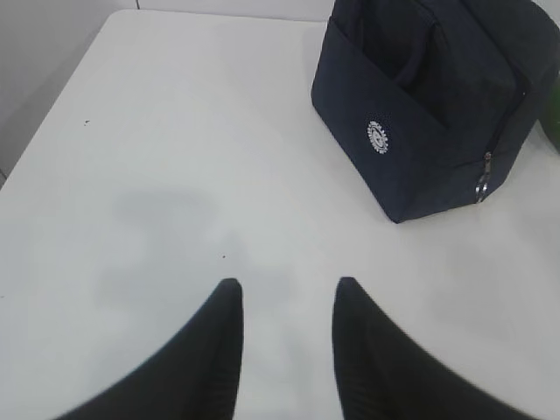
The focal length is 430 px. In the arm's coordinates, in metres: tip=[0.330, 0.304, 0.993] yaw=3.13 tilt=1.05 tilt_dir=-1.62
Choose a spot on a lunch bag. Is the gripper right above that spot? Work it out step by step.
Lunch bag: at (420, 115)
Where the gripper would land: below the picture
Offset right in the picture ≈ 0.105 m
Offset up in the picture ≈ 0.191 m
Picture right, in the arm's axes = (cos(yaw), sin(yaw)) = (cos(3.13), sin(3.13)) = (-1.000, 0.012)
Picture up, in the arm's axes = (-sin(yaw), cos(yaw)) = (-0.012, -1.000)
Move = offset right × picture right + offset up × picture up = 0.105 × (-1.000, 0.012) + 0.191 × (-0.012, -1.000) = (-0.107, -0.190) m
Target = tip + move = (0.330, 0.304) + (-0.107, -0.190) = (0.223, 0.114) m
Distance to move = √((-0.107)² + (-0.190)²) = 0.218 m
Lined up (within 0.02 m)? 0.218 ≥ 0.02, so no
